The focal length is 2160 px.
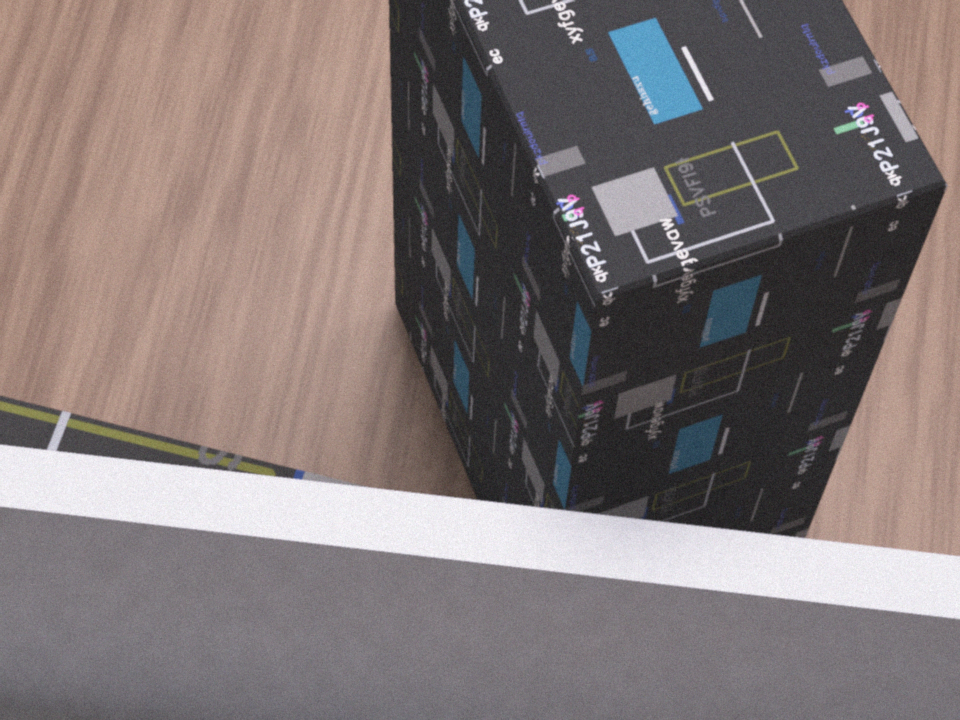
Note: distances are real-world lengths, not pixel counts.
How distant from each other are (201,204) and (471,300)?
130 mm

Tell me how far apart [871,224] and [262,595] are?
133mm

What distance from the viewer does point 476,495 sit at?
514mm

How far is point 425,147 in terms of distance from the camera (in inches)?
17.36

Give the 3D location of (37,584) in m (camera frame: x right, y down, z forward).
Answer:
(-0.085, 0.043, 0.413)

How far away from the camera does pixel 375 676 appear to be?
17.22 inches

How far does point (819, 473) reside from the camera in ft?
1.508

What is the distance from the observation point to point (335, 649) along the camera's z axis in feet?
1.397

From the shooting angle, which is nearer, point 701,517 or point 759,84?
point 759,84

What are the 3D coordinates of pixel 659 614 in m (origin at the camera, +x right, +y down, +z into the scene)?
(0.032, 0.046, 0.390)

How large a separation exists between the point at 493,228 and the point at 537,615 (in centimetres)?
7.2

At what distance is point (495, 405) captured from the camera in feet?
1.497

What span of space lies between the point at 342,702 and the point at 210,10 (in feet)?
0.700

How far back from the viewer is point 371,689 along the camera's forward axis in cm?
44.5

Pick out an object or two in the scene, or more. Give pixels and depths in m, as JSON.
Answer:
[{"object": "box", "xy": [650, 246], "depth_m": 0.353}]

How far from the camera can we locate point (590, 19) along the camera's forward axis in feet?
1.226

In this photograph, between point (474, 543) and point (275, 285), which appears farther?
point (275, 285)

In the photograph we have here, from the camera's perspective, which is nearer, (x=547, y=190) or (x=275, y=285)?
(x=547, y=190)
